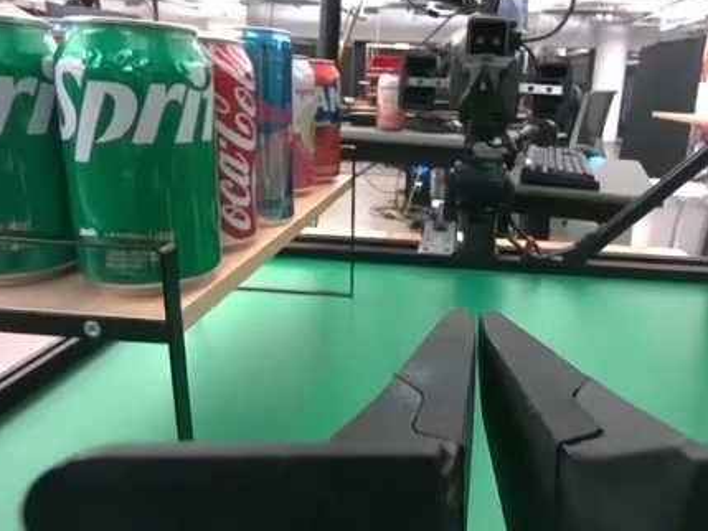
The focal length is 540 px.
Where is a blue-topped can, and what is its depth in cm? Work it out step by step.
Location: (269, 45)
Edge pixels: (266, 28), (282, 221)
Size in pixels = √((282 - 266)² + (221 - 28)²) = 194 px
Physical size ≈ 13.9 cm
Depth = focal length × physical size / size in pixels = 540 × 13.9 / 194 = 38.7 cm
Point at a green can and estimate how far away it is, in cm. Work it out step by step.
Location: (134, 75)
Edge pixels: (131, 19), (142, 245)
Size in pixels = √((142 - 131)² + (245 - 19)²) = 226 px
Physical size ≈ 9.9 cm
Depth = focal length × physical size / size in pixels = 540 × 9.9 / 226 = 23.7 cm
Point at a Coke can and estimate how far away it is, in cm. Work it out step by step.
Location: (325, 70)
Edge pixels: (324, 59), (328, 178)
Size in pixels = √((328 - 324)² + (178 - 59)²) = 119 px
Physical size ≈ 12.6 cm
Depth = focal length × physical size / size in pixels = 540 × 12.6 / 119 = 57.2 cm
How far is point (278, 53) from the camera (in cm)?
38.1
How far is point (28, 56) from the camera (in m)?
0.241
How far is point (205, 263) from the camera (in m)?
0.274
